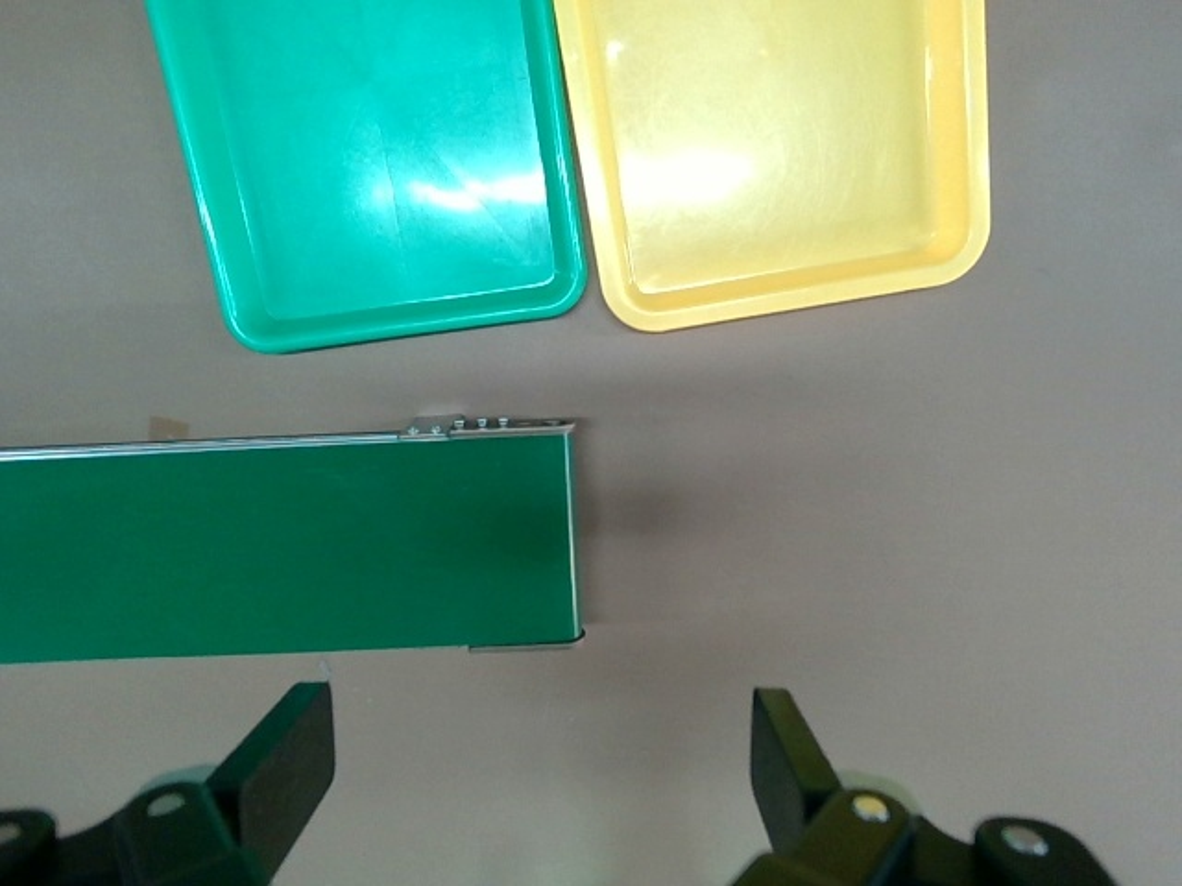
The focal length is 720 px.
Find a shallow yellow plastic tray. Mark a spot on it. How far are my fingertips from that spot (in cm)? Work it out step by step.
Where the fingertips would meet: at (548, 706), depth ≈ 16.4 cm
Shallow yellow plastic tray: at (785, 152), depth ≈ 48.6 cm
Ahead = object depth − fingertip depth = 48.6 − 16.4 = 32.2 cm
Right of the fingertips ≈ 14.1 cm
Down from the fingertips ≈ -26.1 cm
Total distance = √(ahead² + right² + down²) = √(32.2² + 14.1² + (-26.1)²) = 43.8 cm
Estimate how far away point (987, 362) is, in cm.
52.3
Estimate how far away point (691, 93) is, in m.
0.476
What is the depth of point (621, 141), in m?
0.484
